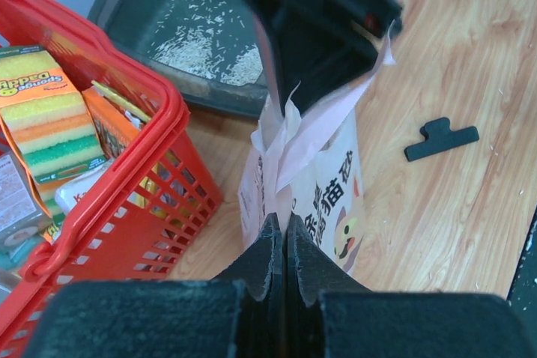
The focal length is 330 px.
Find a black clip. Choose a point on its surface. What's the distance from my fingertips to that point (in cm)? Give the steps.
Where the fingertips would meet: pixel (285, 220), depth ≈ 14.9 cm
Black clip: pixel (444, 138), depth ≈ 43.8 cm
Ahead = object depth - fingertip depth = 43.8 - 14.9 = 28.9 cm
Right of the fingertips ≈ 21.4 cm
Down from the fingertips ≈ -7.7 cm
Distance = sqrt(ahead^2 + right^2 + down^2) = sqrt(28.9^2 + 21.4^2 + (-7.7)^2) = 36.8 cm
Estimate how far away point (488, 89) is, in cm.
46.4
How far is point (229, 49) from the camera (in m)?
0.541
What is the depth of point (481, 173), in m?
0.427
